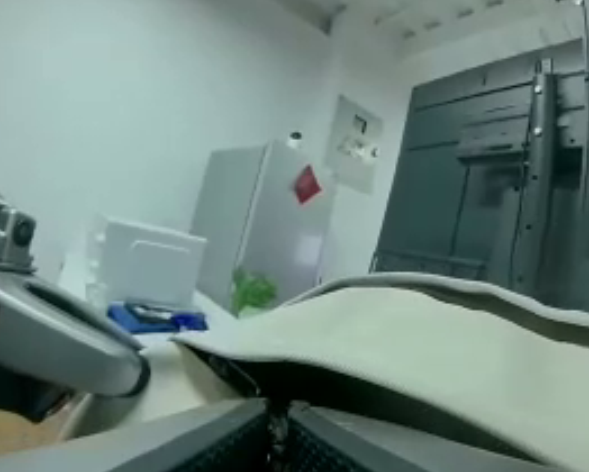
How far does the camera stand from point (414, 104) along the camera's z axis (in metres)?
1.105

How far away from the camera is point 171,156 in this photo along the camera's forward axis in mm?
1881

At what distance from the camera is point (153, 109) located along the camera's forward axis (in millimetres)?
1800

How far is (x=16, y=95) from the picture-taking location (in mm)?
1398

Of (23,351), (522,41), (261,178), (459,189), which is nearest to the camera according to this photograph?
(23,351)

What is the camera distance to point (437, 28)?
234.8 centimetres

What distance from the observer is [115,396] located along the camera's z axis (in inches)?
5.82

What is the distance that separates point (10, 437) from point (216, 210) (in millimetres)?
1515

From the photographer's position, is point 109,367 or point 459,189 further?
point 459,189

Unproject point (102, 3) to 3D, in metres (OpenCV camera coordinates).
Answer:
(-1.104, -1.347, 1.559)

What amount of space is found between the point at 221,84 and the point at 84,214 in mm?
1139

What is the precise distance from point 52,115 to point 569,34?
11.222 feet

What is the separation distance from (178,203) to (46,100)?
3.100ft

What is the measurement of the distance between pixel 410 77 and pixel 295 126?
49.55 inches

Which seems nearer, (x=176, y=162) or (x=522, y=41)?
(x=176, y=162)

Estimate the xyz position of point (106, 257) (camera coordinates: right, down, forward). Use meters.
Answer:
(-0.524, 0.062, 0.874)

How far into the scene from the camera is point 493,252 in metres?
0.695

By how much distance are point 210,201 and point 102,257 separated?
1013 millimetres

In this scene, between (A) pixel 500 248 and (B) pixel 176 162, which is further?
(B) pixel 176 162

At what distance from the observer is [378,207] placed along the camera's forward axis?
260.6 cm

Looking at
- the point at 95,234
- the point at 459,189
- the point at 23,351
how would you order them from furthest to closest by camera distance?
the point at 95,234, the point at 459,189, the point at 23,351

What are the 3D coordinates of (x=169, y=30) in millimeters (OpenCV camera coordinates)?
(-751, -1250, 1791)

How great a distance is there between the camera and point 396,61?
8.643 feet
